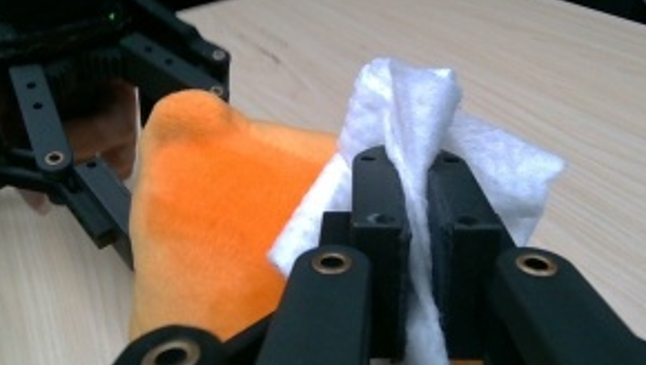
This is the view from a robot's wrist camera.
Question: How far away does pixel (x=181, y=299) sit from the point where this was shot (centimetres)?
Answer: I'd estimate 10.7 centimetres.

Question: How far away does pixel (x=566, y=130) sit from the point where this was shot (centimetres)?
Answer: I'd estimate 34.3 centimetres.

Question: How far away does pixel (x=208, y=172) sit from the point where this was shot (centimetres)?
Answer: I'd estimate 12.5 centimetres.

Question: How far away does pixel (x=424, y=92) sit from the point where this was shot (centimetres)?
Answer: I'd estimate 10.5 centimetres.

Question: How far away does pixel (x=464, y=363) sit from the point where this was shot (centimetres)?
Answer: I'd estimate 8.0 centimetres.

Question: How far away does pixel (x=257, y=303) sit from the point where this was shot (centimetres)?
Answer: I'd estimate 10.5 centimetres.

